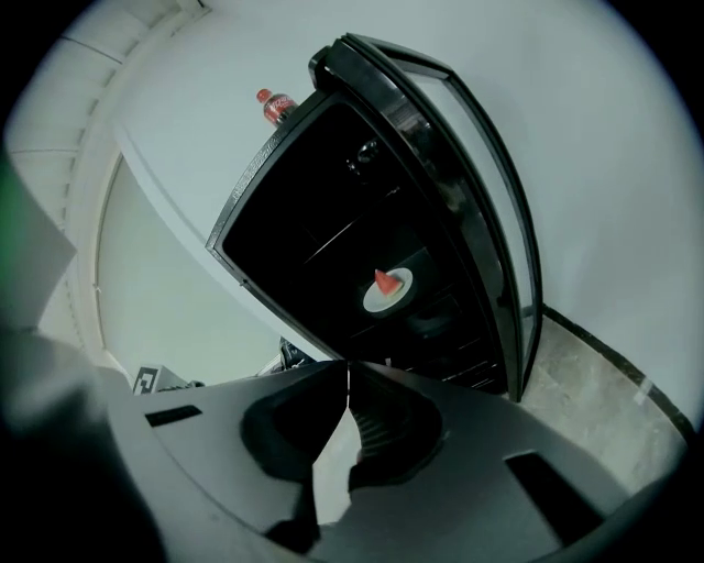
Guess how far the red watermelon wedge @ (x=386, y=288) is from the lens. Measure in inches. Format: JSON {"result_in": 15.2}
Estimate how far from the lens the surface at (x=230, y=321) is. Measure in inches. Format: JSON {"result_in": 33.7}
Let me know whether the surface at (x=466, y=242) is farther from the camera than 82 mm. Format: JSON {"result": true}
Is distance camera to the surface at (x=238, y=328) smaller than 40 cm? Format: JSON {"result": false}
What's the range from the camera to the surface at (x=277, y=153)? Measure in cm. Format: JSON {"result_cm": 17.6}
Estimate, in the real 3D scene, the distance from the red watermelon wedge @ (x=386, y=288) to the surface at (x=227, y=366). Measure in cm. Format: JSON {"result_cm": 142.7}
